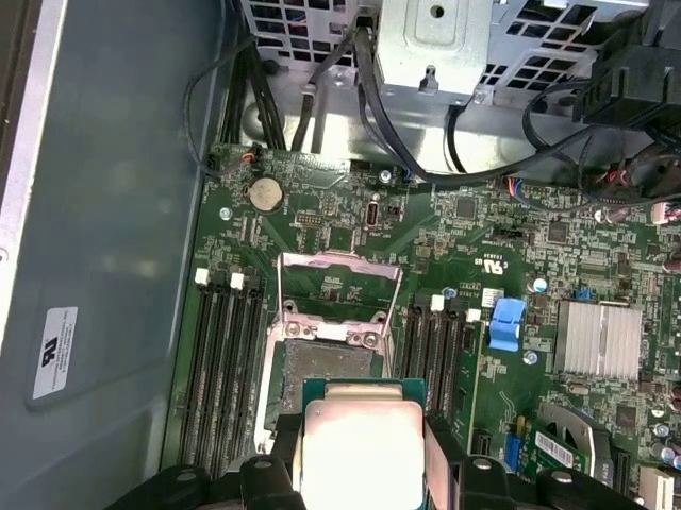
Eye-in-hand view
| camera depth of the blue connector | 25 cm. |
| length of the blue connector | 3 cm. |
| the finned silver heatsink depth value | 24 cm. |
